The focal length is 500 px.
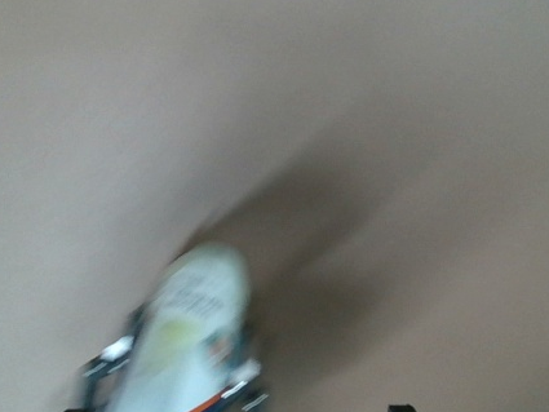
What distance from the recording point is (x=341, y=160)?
38.4cm

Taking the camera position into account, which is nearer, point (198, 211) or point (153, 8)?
point (153, 8)

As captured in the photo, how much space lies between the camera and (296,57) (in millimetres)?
353

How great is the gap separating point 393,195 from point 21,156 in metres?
0.300

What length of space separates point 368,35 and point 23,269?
36.1 centimetres

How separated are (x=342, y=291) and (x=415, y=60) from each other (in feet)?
0.661

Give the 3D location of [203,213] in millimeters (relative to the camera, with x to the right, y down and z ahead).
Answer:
(-59, 7, 416)

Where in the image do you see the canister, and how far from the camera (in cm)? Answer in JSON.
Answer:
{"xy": [175, 371], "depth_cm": 31.2}

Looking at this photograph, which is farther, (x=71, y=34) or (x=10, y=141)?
(x=10, y=141)

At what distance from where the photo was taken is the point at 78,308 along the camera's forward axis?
0.473 metres

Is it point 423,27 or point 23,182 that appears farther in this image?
point 23,182

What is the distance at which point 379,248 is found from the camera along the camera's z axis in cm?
41.7

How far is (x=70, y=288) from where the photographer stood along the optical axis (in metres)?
0.463

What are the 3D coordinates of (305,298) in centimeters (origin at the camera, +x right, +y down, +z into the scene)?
(2.8, 8.4, 44.6)

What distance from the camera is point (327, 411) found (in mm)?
509

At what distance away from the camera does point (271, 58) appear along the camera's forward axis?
1.164ft

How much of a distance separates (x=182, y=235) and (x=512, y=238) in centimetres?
27.2

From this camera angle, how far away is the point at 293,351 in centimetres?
47.5
